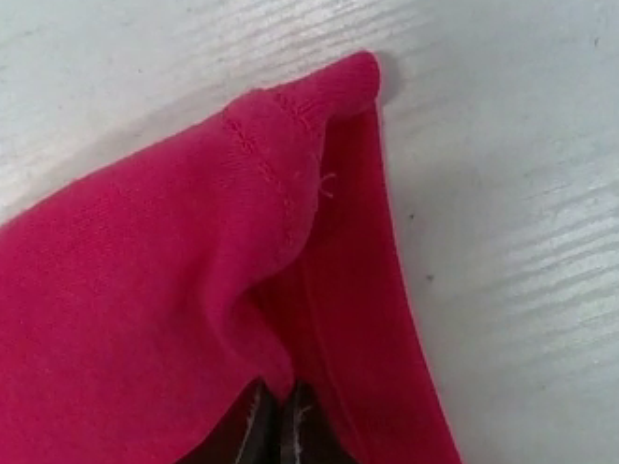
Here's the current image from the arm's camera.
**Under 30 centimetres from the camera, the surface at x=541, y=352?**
Yes.

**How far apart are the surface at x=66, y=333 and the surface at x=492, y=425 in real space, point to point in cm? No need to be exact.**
9

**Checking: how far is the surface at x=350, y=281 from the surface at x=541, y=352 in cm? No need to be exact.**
4

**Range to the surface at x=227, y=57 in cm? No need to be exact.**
14

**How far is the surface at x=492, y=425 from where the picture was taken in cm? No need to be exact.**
15

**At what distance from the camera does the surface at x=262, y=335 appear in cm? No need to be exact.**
14

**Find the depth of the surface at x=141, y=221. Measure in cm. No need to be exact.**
14

